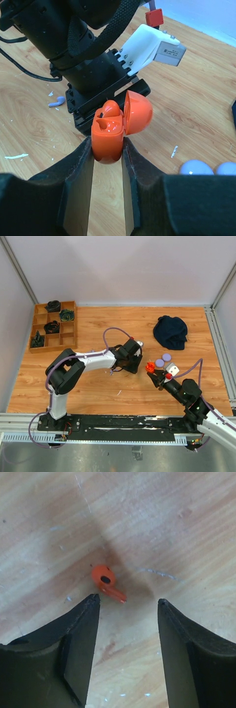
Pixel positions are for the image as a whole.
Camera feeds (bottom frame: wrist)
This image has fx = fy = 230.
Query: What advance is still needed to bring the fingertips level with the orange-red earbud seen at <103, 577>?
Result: The orange-red earbud seen at <103, 577> lies ahead of the gripper tips, along the gripper axis, by 1.0 cm.
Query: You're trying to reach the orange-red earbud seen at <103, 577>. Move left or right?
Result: The orange-red earbud seen at <103, 577> is positioned to the gripper's left.
